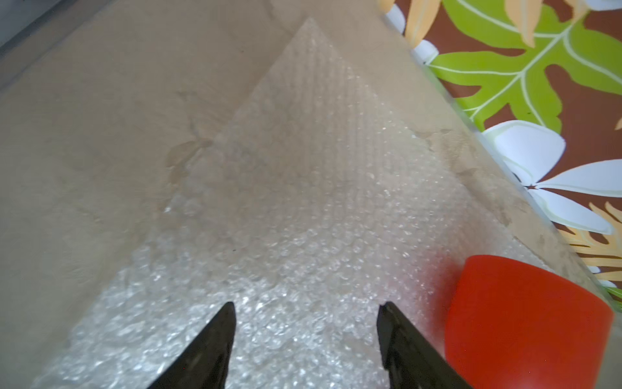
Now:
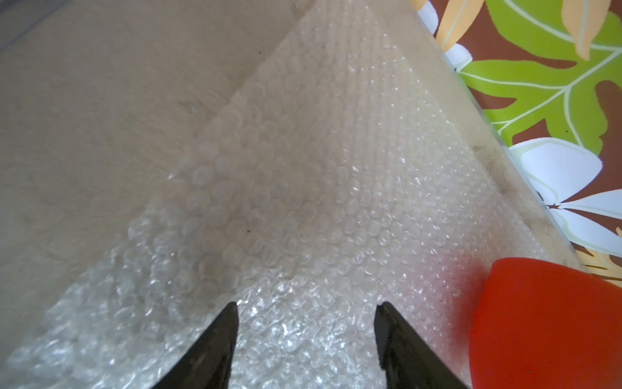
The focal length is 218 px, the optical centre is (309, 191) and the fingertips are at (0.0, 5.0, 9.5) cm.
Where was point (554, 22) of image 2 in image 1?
[500, 16]
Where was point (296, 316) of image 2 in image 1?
[280, 320]
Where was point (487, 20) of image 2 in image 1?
[445, 17]
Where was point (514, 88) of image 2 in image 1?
[478, 77]
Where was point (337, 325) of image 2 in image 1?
[317, 324]
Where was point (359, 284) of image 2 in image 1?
[336, 288]
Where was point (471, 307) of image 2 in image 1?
[446, 303]
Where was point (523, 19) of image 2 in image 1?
[474, 15]
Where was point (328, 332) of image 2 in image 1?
[309, 330]
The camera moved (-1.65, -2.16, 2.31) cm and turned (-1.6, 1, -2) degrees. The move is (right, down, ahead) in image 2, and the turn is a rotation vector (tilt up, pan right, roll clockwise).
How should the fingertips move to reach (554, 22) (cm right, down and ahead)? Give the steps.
In image 1: (500, 16)
Lens distortion: small
With the camera's turn undone = (500, 16) rotated by (1.6, -1, 2) degrees = (504, 15)
Parallax in x = 504 - 554 = -50 px
Pixels from centre = 504 - 309 = 195 px
Depth = (focal length * move right - pixels from centre * move ahead) / parallax = (218 * (-1.65) - 195 * 2.31) / (-50) = (-359.7 - 450.45) / (-50) = -810.15 / (-50) = 16.2 cm
Right of the camera ≈ 18.2 cm
Down from the camera ≈ -11.8 cm
From the fingertips = (right, down, depth) - fingertips = (18.2, -11.8, 16.2) - (0.0, 5.0, 9.5) = (18.2, -16.8, 6.7) cm
Between the fingers? no
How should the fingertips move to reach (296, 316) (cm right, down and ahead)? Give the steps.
In image 1: (280, 320)
Lens distortion: small
With the camera's turn undone = (280, 320) rotated by (1.6, -1, 2) degrees = (272, 311)
Parallax in x = 272 - 296 = -24 px
Pixels from centre = 272 - 309 = -37 px
Depth = (focal length * move right - pixels from centre * move ahead) / parallax = (218 * (-1.65) - (-37) * 2.31) / (-24) = (-359.7 - (-85.47)) / (-24) = -274.23 / (-24) = 11.4 cm
Right of the camera ≈ -0.7 cm
Down from the camera ≈ 6.1 cm
From the fingertips = (right, down, depth) - fingertips = (-0.7, 6.1, 11.4) - (0.0, 5.0, 9.5) = (-0.7, 1.1, 1.9) cm
Between the fingers? maybe
